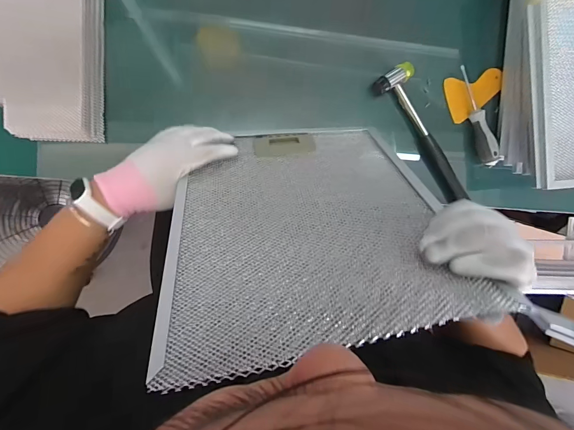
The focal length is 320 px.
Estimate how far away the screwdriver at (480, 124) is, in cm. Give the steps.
Edges: (460, 66), (498, 162)
Actual span across the line of sight ~ 16.5 cm
Span in pixels = sqrt((498 - 460)**2 + (162 - 66)**2) = 103 px
Distance from the camera = focal length * actual span / span in pixels = 320 * 16.5 / 103 = 51.3 cm
